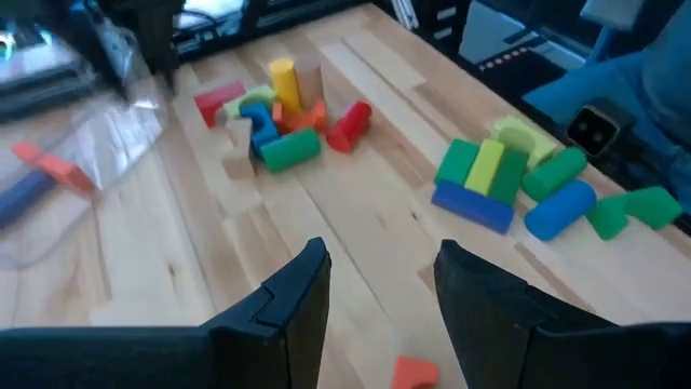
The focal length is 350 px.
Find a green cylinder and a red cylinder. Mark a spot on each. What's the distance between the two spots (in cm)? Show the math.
Green cylinder: pixel (296, 147), depth ~ 37.4 cm
Red cylinder: pixel (349, 130), depth ~ 38.4 cm
Gap across the image ~ 6.0 cm
Depth gap = 38.4 - 37.4 = 1.0 cm
Total distance = sqrt(gap across the image**2 + depth gap**2) = sqrt(6.0**2 + 1.0**2) = 6.1 cm
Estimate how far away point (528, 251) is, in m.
0.316
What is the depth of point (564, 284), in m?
0.296
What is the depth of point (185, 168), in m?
0.393
